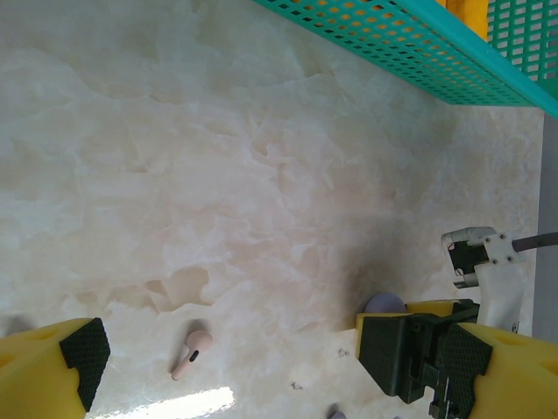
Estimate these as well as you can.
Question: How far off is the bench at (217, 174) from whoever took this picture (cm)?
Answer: 22.8 cm

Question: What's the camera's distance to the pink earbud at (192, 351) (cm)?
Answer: 20.9 cm

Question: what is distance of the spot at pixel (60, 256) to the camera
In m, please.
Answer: 0.176 m

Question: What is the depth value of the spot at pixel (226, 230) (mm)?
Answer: 233 mm

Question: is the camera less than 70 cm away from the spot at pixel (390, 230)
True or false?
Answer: true

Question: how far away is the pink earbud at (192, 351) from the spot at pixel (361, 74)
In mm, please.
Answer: 263 mm

